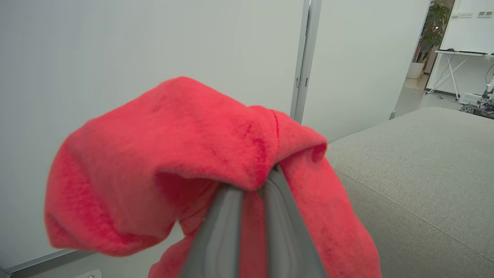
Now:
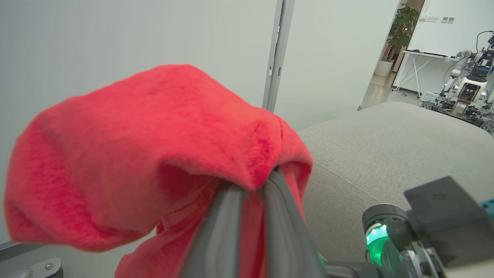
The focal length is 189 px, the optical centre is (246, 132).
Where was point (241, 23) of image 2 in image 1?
[268, 38]
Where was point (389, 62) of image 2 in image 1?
[421, 63]
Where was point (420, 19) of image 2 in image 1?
[453, 16]
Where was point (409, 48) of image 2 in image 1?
[442, 47]
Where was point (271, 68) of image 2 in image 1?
[297, 79]
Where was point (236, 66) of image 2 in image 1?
[263, 80]
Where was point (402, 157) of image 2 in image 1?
[451, 171]
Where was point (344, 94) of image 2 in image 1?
[374, 101]
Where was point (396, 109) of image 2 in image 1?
[436, 115]
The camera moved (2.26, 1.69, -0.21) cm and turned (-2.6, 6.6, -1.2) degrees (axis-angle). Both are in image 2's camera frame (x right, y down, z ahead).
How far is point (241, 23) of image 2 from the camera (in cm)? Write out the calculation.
Match in image 1: (268, 38)
Lens distortion: small
Without the rotation = (268, 38) rotated by (2.6, -6.6, 1.2) degrees = (248, 28)
Shift in x = 248 - 241 = 7 px, too small to triangulate
Estimated depth ≈ 58.5 cm
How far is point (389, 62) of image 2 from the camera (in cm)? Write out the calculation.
Match in image 1: (421, 63)
Lens distortion: too large to triangulate
Estimated depth ≈ 356.2 cm
